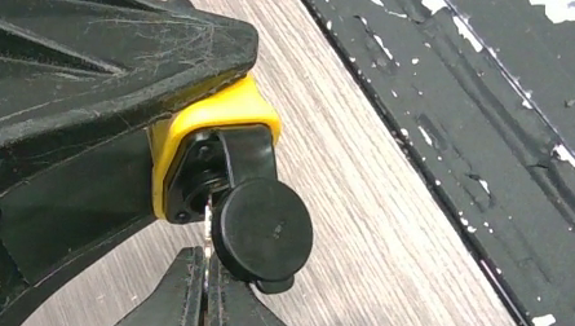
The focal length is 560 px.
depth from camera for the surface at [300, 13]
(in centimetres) 35.1
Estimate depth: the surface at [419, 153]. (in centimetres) 30.8
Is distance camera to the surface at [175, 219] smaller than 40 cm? yes
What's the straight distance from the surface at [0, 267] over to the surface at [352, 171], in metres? 0.204
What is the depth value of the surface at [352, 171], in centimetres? 31.4
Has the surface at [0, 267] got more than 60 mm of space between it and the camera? yes
